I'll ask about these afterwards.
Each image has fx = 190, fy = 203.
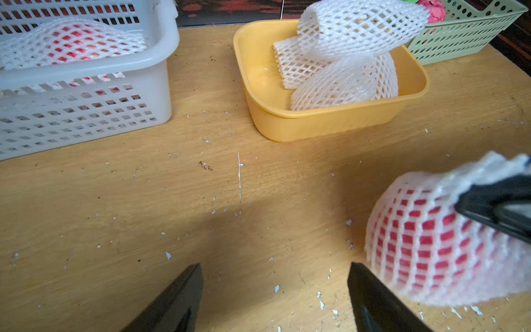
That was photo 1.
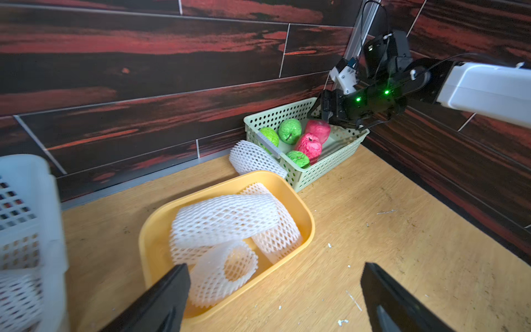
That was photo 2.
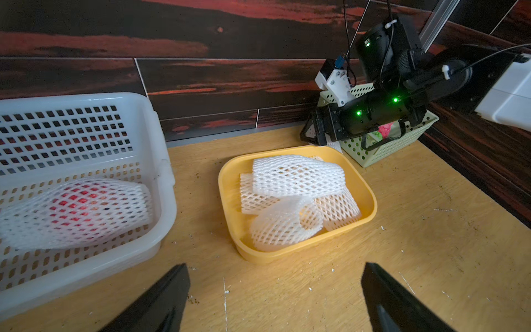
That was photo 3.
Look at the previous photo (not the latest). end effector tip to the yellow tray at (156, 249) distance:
0.261 m.
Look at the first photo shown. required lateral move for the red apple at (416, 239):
Right.
